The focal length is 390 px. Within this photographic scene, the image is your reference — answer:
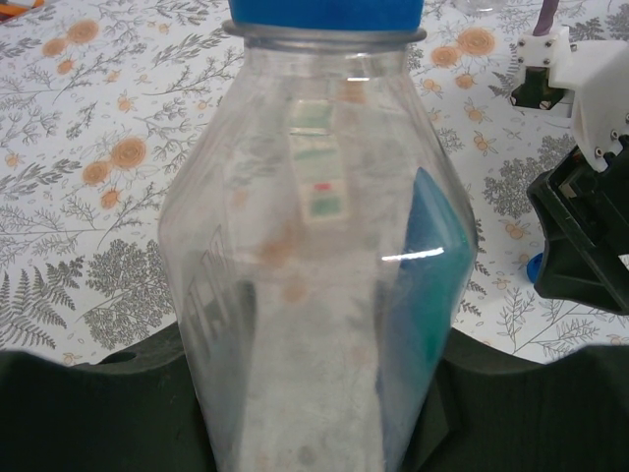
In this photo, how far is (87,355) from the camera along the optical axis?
0.355 m

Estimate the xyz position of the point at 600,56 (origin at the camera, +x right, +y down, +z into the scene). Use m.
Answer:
(0.160, -0.100, 0.211)

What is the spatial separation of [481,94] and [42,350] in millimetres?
509

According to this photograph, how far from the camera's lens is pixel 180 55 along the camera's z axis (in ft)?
1.513

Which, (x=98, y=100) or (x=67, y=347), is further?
(x=98, y=100)

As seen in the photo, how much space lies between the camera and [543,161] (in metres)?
0.378

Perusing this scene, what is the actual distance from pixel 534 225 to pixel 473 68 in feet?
0.617

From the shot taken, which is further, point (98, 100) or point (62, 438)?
point (98, 100)

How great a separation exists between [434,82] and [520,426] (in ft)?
1.421

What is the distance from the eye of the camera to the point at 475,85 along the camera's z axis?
0.413 metres

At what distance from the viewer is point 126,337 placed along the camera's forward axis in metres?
0.357

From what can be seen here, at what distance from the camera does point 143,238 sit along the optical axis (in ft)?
1.272

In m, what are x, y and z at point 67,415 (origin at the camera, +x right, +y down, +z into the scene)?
(-0.028, 0.020, 0.043)

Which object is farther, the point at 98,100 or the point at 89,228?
the point at 98,100

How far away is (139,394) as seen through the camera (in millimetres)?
53

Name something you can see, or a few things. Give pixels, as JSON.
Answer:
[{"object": "clear blue-labelled bottle", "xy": [319, 246]}]

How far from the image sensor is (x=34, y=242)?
0.397m

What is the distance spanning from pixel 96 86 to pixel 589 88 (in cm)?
48.9
